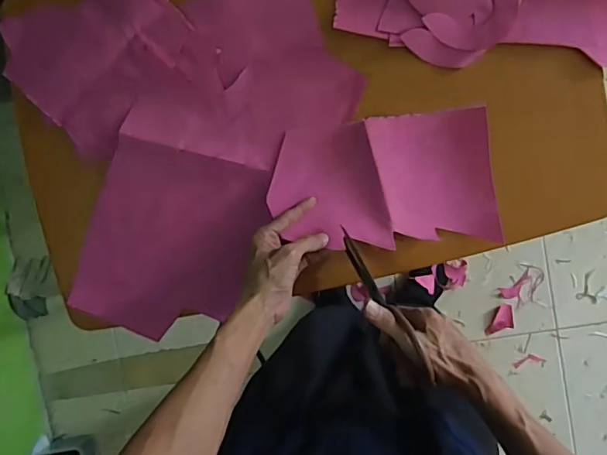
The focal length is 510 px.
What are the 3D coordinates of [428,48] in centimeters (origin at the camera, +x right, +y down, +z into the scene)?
(15.6, -22.4, 63.0)

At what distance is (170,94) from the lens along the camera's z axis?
646 mm

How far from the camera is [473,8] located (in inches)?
24.73

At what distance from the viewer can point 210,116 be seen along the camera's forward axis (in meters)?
0.650

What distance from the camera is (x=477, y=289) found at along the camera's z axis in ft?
4.380

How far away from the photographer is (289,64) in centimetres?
64.6

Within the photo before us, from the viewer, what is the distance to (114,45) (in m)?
0.639

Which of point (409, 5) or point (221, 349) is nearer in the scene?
point (221, 349)

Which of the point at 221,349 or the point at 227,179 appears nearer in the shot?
the point at 221,349

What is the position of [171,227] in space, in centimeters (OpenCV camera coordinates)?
(-17.0, 0.0, 65.2)

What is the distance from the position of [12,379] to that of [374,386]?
1099mm

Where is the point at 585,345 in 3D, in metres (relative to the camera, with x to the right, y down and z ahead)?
(0.738, 0.309, 1.322)

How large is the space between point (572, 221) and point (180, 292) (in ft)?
1.659

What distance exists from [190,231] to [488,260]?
0.930m

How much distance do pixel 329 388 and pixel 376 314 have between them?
8.25 inches

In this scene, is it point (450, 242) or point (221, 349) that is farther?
point (450, 242)

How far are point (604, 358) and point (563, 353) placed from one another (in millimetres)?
102

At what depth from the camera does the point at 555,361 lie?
1332mm

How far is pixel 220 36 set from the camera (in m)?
0.646

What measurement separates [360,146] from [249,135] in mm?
143

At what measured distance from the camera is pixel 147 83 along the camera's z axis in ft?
2.114
